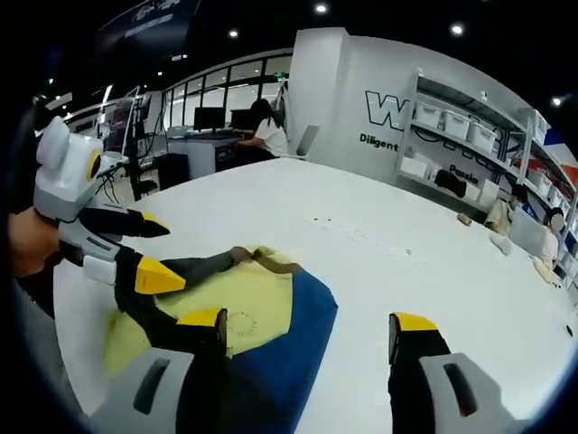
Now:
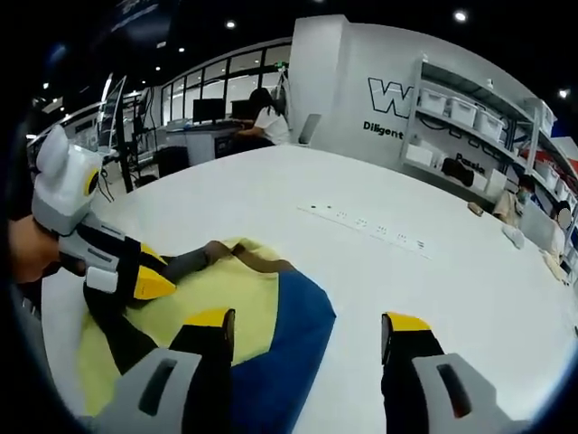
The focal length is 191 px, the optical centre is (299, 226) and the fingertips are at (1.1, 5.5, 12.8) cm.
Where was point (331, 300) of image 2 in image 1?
[334, 296]
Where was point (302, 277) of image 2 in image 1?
[310, 276]
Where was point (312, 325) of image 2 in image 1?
[319, 315]
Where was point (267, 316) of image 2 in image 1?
[284, 307]
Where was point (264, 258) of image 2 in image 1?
[278, 261]
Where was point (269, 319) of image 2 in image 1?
[285, 309]
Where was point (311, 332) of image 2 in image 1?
[318, 320]
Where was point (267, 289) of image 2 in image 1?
[283, 286]
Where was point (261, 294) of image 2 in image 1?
[277, 290]
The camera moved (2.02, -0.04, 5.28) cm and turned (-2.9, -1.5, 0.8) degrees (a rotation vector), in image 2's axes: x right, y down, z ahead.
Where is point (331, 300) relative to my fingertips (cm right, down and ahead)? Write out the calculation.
Same point in image 1: (334, 296)
Lens distortion: small
Corrected for the turn = (334, 296) rotated by (2.9, 1.5, -0.8) degrees = (339, 285)
Disparity in y = 285 - 300 = -15 px
Pixels from centre = 285 - 226 = 59 px
Depth = (focal length × move down - pixels from centre × move ahead) / disparity = (191 × (-0.04) - 59 × 5.28) / (-15) = (-7.64 - 311.52) / (-15) = -319.16 / (-15) = 21.3 cm
Right of the camera ≈ 3.8 cm
Down from the camera ≈ 8.9 cm
Offset = (right, down, depth) - fingertips = (3.8, 8.9, 21.3) - (1.1, 5.5, 12.8) = (2.7, 3.4, 8.5) cm
Would the fingertips close on that exact spot? no
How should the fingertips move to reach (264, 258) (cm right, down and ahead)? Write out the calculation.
Same point in image 1: (278, 261)
Lens distortion: small
Corrected for the turn = (278, 261) rotated by (2.9, 1.5, -0.8) degrees = (284, 251)
Disparity in x = 284 - 264 = 20 px
Pixels from centre = 284 - 299 = -15 px
Depth = (focal length × move right - pixels from centre × move ahead) / disparity = (191 × 2.02 - (-15) × 5.28) / 20 = (385.82 - (-79.2)) / 20 = 465.02 / 20 = 23.3 cm
Right of the camera ≈ -4.4 cm
Down from the camera ≈ 4.0 cm
Offset = (right, down, depth) - fingertips = (-4.4, 4.0, 23.3) - (1.1, 5.5, 12.8) = (-5.5, -1.5, 10.5) cm
Would the fingertips close on that exact spot? no
